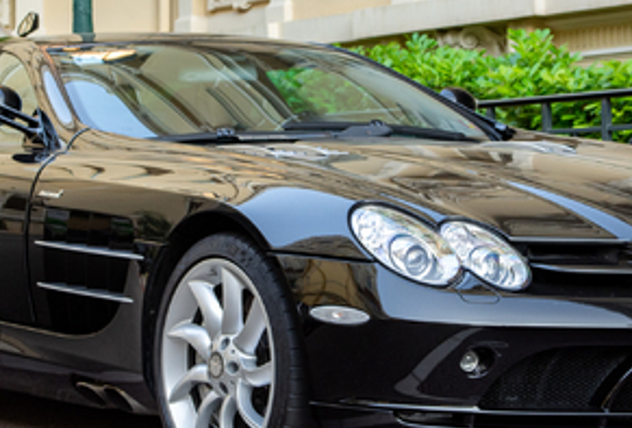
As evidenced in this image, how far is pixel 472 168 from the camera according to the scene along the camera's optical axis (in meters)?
5.17

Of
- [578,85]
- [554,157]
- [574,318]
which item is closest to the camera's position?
[574,318]

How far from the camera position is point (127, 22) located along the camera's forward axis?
728 inches

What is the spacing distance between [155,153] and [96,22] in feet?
44.3

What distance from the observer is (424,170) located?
508 cm

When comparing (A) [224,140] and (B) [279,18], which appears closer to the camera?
(A) [224,140]

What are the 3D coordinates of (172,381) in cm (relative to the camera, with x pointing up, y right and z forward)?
(-49, -42, 508)

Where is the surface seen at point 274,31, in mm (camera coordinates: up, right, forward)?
(1707, -386, 16132)

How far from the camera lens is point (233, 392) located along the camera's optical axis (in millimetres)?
4871

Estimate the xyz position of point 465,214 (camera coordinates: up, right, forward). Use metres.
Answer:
(0.00, 0.40, 4.65)

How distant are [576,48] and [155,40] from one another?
727 centimetres

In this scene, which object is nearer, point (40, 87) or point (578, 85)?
point (40, 87)

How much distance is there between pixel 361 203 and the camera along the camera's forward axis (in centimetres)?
471

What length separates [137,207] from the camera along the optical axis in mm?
5256

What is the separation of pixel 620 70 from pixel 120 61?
3980 millimetres

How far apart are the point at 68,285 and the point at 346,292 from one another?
1.29 meters

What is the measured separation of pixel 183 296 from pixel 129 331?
308 mm

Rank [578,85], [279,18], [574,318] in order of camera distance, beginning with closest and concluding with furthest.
1. [574,318]
2. [578,85]
3. [279,18]

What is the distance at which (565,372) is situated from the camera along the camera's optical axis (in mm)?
4516

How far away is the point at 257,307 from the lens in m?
4.79

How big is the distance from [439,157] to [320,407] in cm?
106

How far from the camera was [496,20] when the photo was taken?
13.6 m
